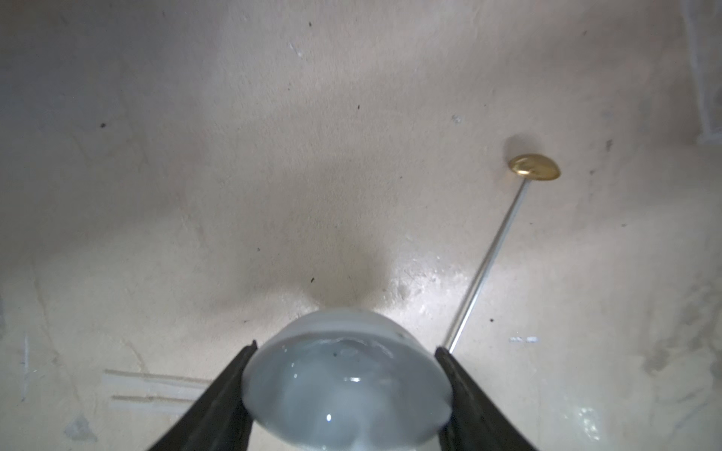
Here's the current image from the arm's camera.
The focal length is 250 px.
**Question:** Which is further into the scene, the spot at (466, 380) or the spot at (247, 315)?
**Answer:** the spot at (247, 315)

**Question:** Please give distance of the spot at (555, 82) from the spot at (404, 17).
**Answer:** about 7.5 centimetres

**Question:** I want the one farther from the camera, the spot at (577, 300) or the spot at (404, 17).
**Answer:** the spot at (577, 300)

